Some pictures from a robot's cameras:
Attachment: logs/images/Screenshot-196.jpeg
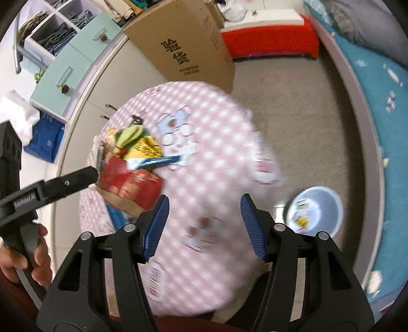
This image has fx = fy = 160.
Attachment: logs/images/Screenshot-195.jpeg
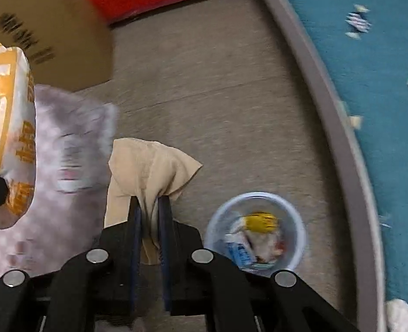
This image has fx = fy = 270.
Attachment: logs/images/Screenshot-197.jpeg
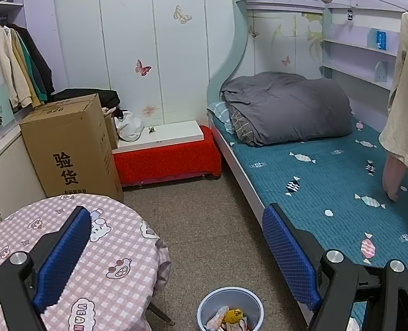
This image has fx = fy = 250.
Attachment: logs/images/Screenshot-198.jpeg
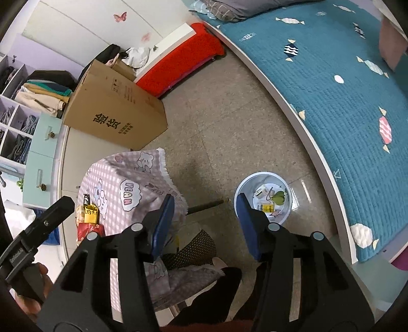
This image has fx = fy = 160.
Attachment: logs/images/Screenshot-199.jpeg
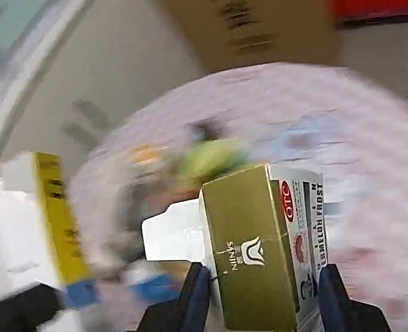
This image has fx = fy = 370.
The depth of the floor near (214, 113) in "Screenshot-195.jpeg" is 1.068 m.
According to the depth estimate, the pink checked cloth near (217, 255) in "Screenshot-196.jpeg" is 0.189 m from the camera.
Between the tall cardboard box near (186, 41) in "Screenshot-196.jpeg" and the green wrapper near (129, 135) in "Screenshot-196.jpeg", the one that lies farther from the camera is the tall cardboard box.
